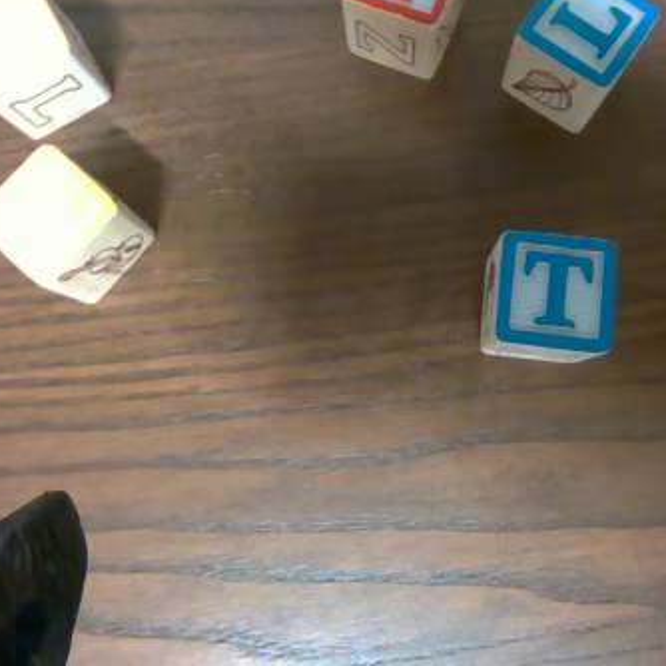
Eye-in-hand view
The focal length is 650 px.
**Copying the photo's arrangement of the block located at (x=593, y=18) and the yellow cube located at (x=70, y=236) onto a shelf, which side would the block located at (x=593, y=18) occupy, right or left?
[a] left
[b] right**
b

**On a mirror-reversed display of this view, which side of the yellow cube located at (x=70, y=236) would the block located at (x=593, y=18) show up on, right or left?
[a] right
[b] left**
b

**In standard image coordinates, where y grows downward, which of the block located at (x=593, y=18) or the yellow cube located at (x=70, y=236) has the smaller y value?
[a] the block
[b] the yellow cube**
a

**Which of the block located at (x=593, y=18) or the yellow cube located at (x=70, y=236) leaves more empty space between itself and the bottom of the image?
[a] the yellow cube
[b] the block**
b

